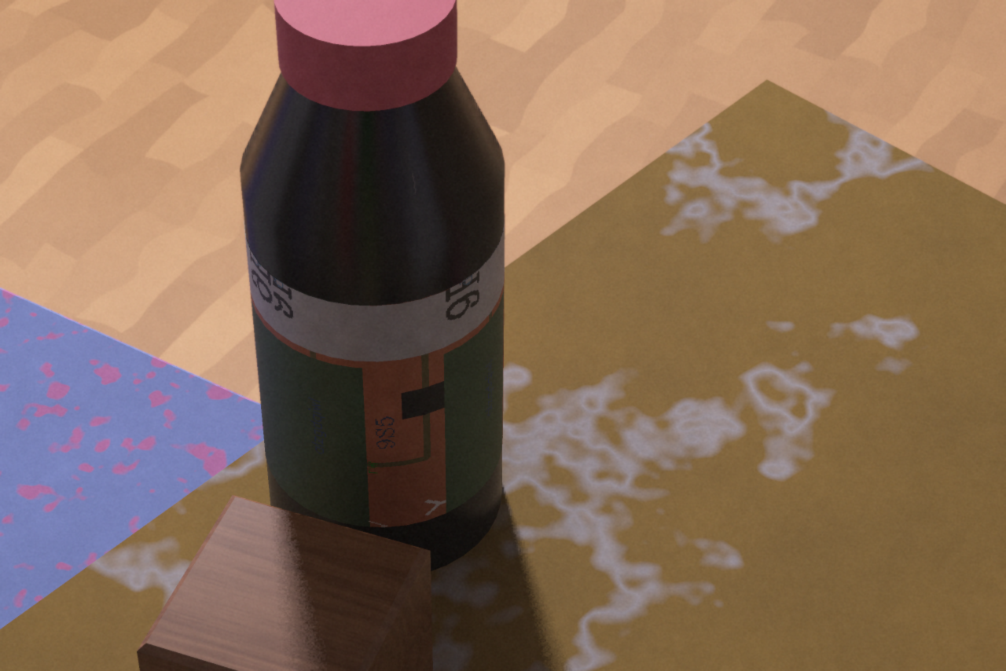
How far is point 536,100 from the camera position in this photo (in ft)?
6.79

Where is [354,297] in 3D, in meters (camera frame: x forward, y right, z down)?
(0.394, -0.025, -0.006)

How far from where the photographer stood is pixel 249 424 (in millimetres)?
475

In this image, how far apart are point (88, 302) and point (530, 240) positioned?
36.7 cm

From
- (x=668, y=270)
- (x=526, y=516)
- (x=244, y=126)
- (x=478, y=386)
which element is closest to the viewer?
(x=478, y=386)

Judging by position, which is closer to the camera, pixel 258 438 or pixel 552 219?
pixel 258 438

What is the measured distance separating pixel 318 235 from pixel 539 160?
64.05 inches

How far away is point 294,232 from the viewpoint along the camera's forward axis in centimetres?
38.9

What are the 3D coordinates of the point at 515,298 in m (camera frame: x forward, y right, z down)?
(0.502, 0.003, -0.008)

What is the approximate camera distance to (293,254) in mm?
392

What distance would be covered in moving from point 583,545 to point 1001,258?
0.13m

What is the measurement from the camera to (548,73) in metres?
2.10

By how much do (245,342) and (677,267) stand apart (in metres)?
1.35

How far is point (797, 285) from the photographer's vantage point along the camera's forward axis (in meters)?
0.51

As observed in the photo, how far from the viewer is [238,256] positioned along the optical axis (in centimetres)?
191.3

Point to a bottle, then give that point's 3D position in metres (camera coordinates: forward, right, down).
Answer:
(378,276), at (0.390, -0.021, -0.010)

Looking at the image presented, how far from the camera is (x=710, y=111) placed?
2.06 metres

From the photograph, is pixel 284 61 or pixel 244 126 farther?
pixel 244 126
